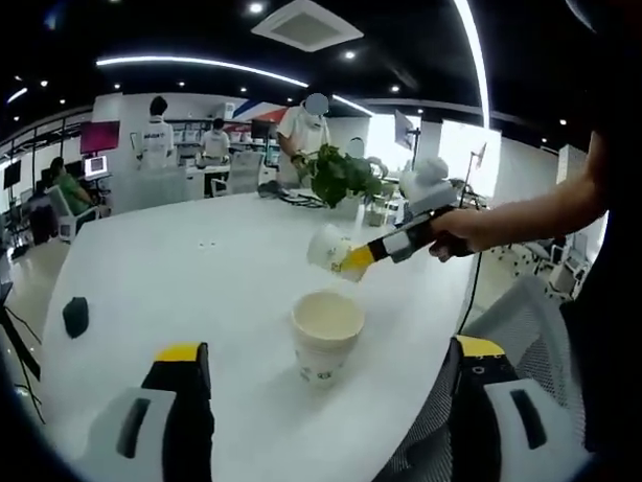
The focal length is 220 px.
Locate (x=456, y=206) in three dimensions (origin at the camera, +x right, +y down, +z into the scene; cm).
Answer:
(19.2, -4.9, 27.0)

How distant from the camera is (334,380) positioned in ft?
0.762

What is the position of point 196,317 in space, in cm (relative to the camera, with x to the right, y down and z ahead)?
(-20.8, 12.6, 30.9)

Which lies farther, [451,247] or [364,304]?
[364,304]

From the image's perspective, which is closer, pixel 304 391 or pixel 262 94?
pixel 304 391

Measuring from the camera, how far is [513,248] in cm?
330.0

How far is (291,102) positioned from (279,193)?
590.5 centimetres

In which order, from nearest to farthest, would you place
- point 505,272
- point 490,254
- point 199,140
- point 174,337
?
point 174,337 < point 505,272 < point 490,254 < point 199,140

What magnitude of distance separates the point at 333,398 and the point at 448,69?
4.574 meters

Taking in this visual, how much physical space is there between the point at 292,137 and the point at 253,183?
1.211m

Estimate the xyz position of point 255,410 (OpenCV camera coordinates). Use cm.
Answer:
(-7.6, 19.1, 18.7)

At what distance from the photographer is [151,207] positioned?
83.8 cm

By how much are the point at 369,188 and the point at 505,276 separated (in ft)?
9.471

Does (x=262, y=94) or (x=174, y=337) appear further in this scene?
(x=262, y=94)

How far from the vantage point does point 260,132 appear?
3834 mm

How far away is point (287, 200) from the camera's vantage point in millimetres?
1153

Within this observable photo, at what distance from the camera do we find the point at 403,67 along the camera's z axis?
3.005 metres

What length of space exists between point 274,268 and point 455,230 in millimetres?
381

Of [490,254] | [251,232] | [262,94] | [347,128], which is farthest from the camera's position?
[347,128]

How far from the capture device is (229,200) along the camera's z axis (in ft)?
3.560

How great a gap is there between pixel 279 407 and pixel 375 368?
14.1cm

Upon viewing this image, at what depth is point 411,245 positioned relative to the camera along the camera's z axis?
0.268m

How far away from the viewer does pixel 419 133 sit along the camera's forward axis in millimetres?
2053
